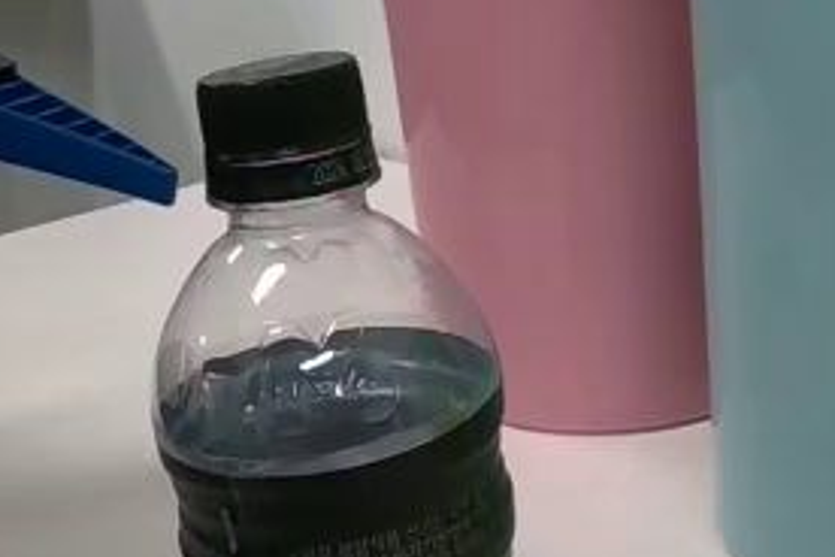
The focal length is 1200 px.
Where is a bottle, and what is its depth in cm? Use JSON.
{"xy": [328, 428], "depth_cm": 20.7}
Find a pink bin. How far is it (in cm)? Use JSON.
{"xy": [540, 16], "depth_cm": 39.9}
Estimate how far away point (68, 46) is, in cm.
181.5
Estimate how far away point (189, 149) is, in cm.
145.3
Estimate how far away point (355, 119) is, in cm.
20.8
